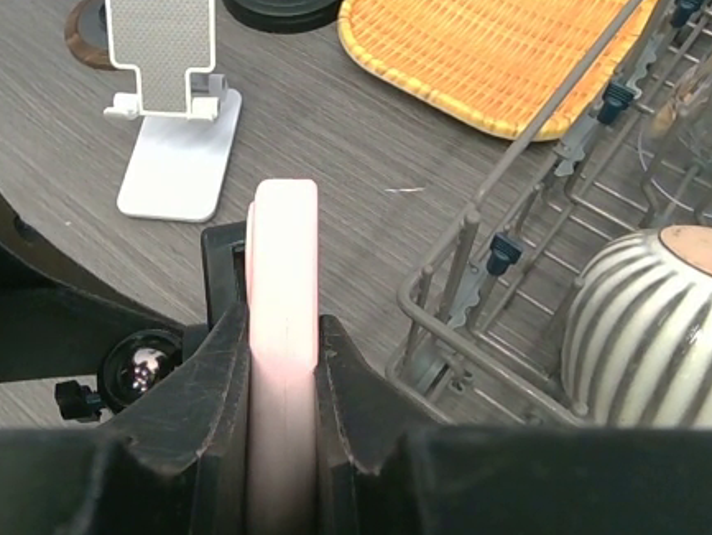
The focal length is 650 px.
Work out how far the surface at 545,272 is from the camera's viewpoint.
39.1 cm.
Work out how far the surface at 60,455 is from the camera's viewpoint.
3.4 cm.
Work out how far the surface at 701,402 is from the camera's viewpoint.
22.9 cm.
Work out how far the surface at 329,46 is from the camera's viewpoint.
47.6 cm.
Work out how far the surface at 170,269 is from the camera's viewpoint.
38.9 cm.
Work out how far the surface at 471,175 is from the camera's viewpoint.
42.3 cm.
